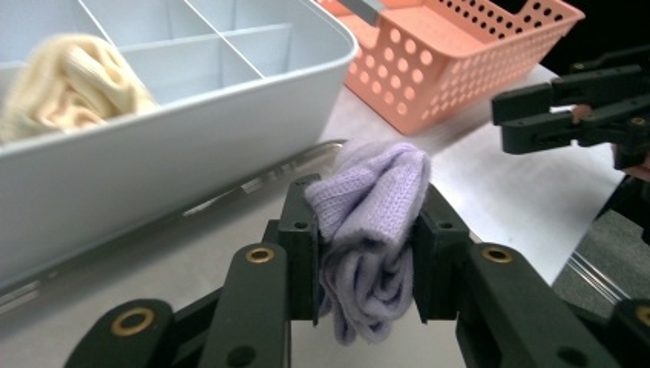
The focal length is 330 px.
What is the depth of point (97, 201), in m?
0.14
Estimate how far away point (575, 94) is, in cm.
23.5
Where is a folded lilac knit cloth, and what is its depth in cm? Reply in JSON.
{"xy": [371, 207], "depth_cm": 8.0}
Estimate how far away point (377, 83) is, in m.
0.28
